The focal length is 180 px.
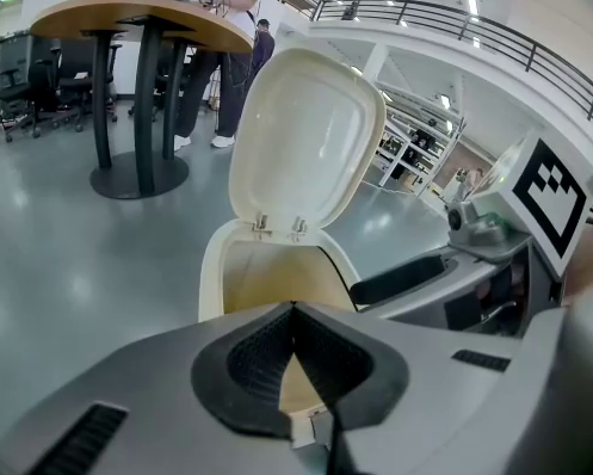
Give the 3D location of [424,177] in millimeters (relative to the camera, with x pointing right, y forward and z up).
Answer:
(2203, 2648, 988)

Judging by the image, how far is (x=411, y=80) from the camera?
3389mm

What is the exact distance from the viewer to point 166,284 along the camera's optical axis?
19.69 inches

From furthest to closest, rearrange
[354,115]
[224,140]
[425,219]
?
[425,219] > [224,140] > [354,115]

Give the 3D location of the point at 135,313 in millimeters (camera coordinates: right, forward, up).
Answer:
(-458, 400, -231)

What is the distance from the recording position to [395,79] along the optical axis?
12.064 ft

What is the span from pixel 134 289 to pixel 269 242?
0.51m

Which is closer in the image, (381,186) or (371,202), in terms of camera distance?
(371,202)

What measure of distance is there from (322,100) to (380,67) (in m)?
4.13

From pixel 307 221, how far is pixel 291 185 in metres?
0.07

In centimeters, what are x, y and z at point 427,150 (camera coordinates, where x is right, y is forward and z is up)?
(257.0, 284.6, 161.6)

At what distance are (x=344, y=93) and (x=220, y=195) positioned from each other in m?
0.87

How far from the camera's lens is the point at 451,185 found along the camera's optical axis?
210.80 inches

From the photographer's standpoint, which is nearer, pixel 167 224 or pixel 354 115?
pixel 354 115

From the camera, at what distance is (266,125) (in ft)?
0.61

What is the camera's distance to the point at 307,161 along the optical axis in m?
0.23

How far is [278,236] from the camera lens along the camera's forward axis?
0.28 metres

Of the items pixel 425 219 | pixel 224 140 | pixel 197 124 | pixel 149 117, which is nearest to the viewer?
pixel 149 117

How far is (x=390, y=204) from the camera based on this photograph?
1.87 metres

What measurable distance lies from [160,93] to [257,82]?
2304 millimetres

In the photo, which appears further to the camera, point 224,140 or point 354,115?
point 224,140

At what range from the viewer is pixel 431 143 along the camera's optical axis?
8.991ft

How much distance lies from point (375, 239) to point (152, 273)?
1.23 m
